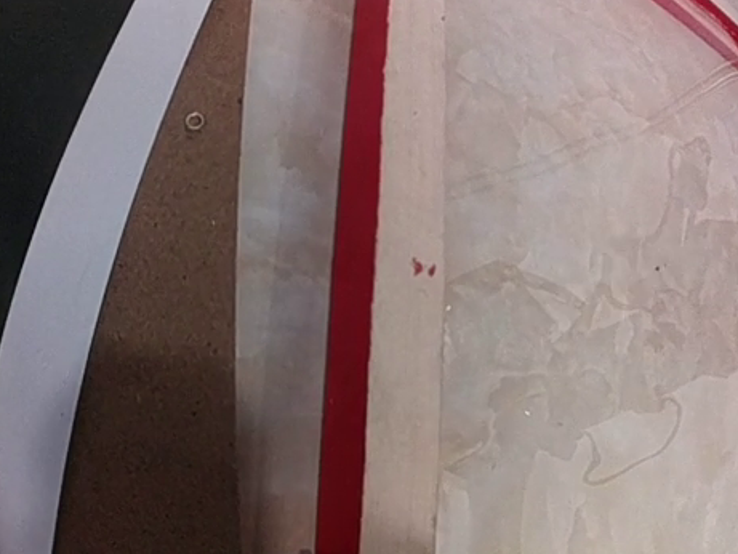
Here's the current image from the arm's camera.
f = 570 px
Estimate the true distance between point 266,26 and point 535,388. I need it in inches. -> 4.4
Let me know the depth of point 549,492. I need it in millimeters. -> 131
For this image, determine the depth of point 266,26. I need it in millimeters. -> 125
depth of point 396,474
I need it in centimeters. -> 8.9
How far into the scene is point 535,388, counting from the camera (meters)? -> 0.136
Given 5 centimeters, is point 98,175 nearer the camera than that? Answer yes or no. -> no
